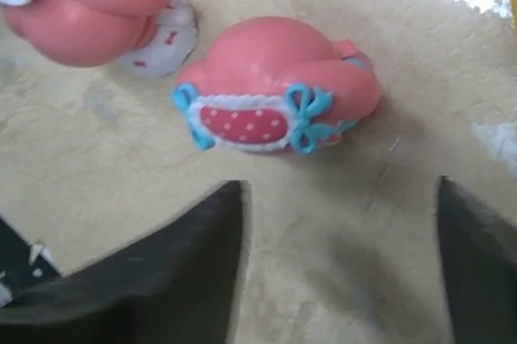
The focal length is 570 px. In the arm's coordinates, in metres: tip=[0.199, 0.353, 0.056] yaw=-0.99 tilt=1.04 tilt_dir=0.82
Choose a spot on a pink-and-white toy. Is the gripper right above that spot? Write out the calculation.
Pink-and-white toy: at (276, 87)
Spot straight below the gripper: (386, 193)
Gap right in the picture ~ -0.010 m
Gap up in the picture ~ 0.026 m
Picture right, in the arm's axes = (cos(yaw), sin(yaw)) = (cos(-0.99), sin(-0.99)) = (0.549, -0.836)
Picture up, in the arm's axes = (-sin(yaw), cos(yaw)) = (0.836, 0.549)
Move = gap right * picture right + gap up * picture up = -0.010 * (0.549, -0.836) + 0.026 * (0.836, 0.549) = (0.016, 0.023) m
Target = tip + move = (0.199, 0.353) + (0.016, 0.023) = (0.215, 0.376) m
Length of the move = sqrt(0.016**2 + 0.023**2) = 0.028 m
Lined up (within 0.02 m)? 0.028 >= 0.02, so no
